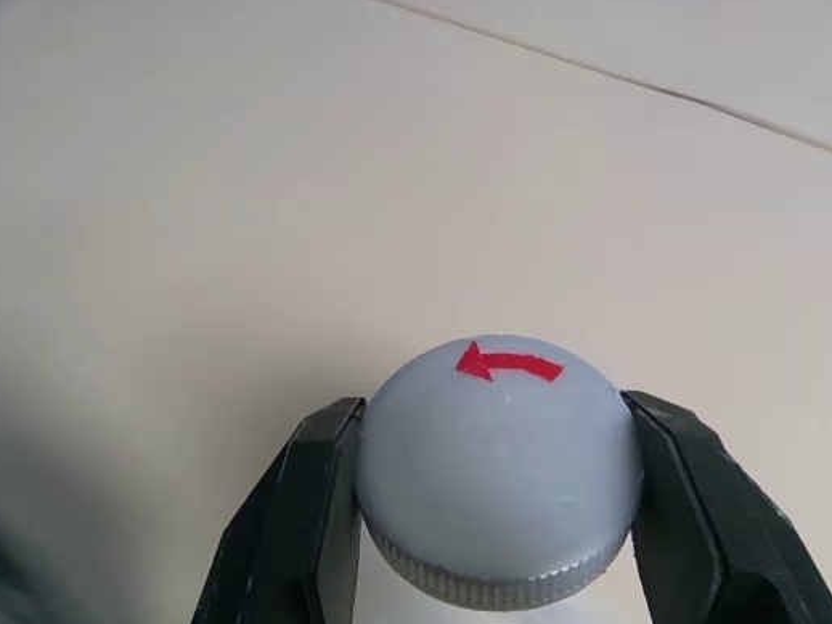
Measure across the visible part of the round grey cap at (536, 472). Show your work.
Physical size ≈ 5.0 cm
Edges: (357, 472), (643, 472)
Size in the image = 643 - 357 = 286 px
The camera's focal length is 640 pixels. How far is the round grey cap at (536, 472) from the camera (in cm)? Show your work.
Depth = focal length · physical size / size in the image = 640 · 5.0 / 286 = 11.2 cm
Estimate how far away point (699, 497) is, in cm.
8.9
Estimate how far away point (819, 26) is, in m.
0.42
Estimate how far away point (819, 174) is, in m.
0.33
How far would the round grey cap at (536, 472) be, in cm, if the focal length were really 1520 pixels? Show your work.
Depth = focal length · physical size / size in the image = 1520 · 5.0 / 286 = 26.6 cm
